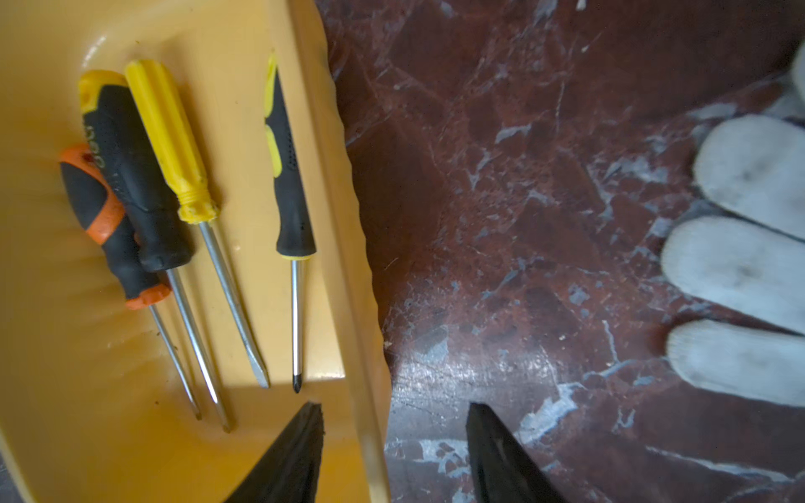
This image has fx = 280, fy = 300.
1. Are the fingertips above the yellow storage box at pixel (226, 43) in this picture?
no
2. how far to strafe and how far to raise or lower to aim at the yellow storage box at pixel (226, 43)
8.2 cm to the left; 11.1 cm up
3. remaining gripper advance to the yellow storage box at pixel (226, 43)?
approx. 10.0 cm
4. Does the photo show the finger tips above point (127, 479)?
yes
